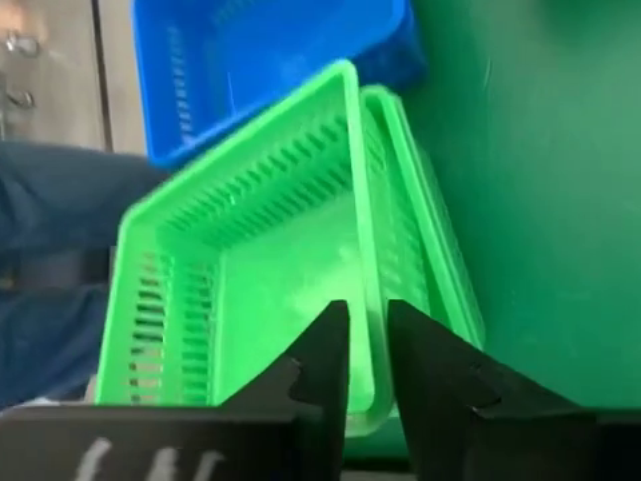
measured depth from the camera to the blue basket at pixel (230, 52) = 11.6 inches
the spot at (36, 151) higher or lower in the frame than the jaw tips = higher
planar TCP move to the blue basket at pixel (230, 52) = left 3.0 inches and up 2.9 inches
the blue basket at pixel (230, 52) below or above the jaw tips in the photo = above
